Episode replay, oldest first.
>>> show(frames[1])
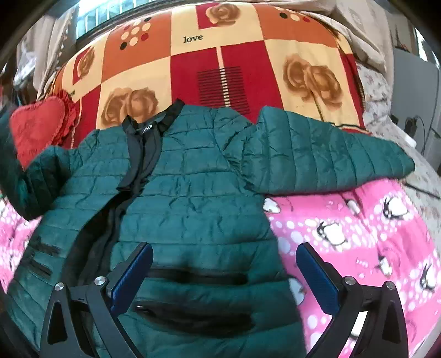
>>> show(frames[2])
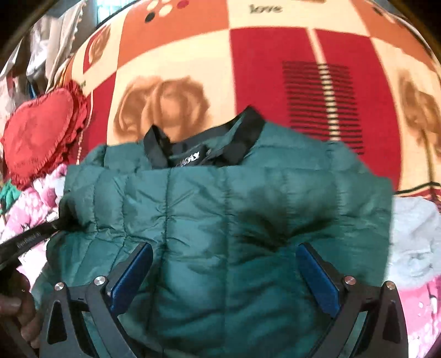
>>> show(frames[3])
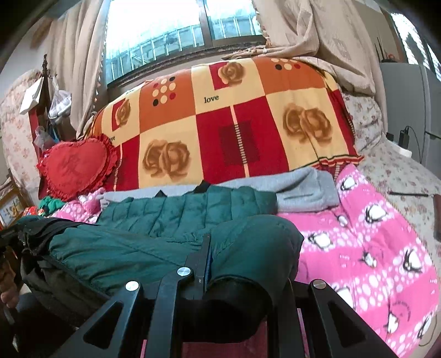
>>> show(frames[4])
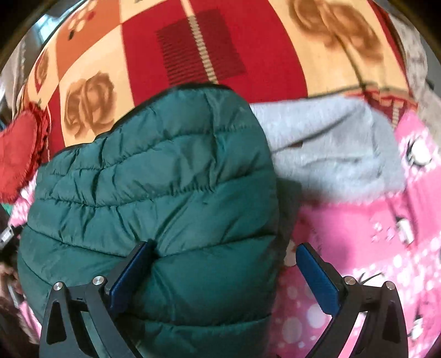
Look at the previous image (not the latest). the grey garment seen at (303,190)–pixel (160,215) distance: 14.0in
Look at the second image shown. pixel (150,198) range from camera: 5.1in
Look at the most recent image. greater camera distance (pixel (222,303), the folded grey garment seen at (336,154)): the folded grey garment seen at (336,154)
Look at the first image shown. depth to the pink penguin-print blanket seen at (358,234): 7.9in
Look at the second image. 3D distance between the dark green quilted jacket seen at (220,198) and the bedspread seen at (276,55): 8.7in
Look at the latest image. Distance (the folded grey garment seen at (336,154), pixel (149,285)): 8.8in
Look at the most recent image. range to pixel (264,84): 7.7in
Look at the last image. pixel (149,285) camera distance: 3.5in
